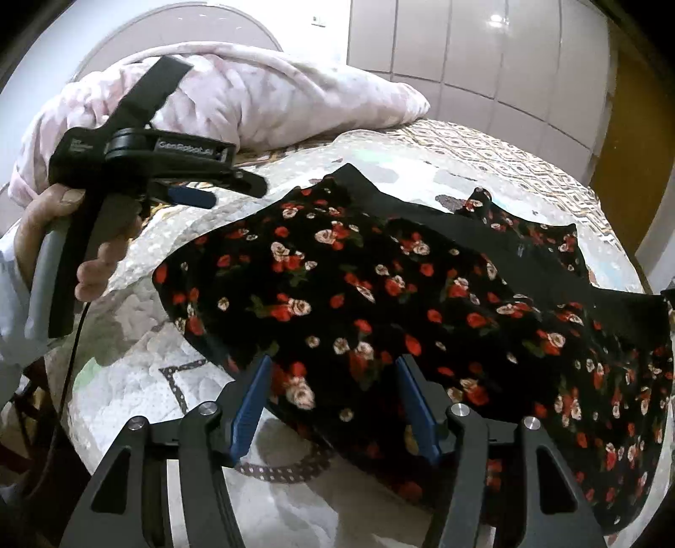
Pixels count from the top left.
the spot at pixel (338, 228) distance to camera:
20.8 cm
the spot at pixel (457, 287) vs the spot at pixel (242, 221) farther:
the spot at pixel (242, 221)
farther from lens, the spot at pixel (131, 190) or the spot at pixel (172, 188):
the spot at pixel (172, 188)
